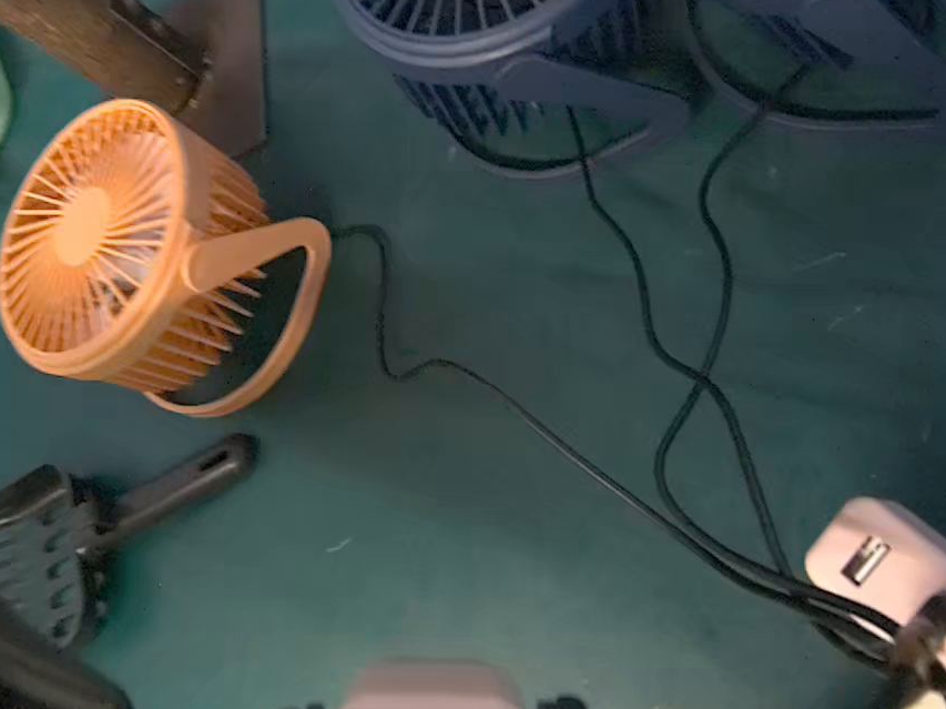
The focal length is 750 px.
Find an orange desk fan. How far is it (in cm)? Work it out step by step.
Location: (139, 233)
Edges: (83, 378), (232, 161)
Size in the image = sqrt((232 - 83)**2 + (378 - 161)**2) = 263 px
Real size ~ 12.1 cm
Distance = focal length * real size / size in the image = 750 * 12.1 / 263 = 34.5 cm
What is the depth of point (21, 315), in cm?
37.4
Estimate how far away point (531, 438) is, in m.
0.321
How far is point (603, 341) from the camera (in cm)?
31.6
